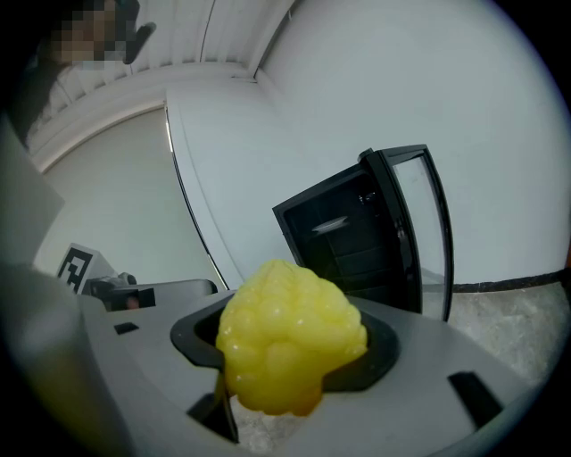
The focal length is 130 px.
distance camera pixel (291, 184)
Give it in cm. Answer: About 105.8 centimeters
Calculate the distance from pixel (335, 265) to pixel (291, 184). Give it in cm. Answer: About 69.4 centimeters
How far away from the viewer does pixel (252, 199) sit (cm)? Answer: About 89.7 centimeters
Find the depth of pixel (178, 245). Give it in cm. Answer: About 78.1 centimeters
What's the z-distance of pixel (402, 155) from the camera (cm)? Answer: About 29.4 centimeters
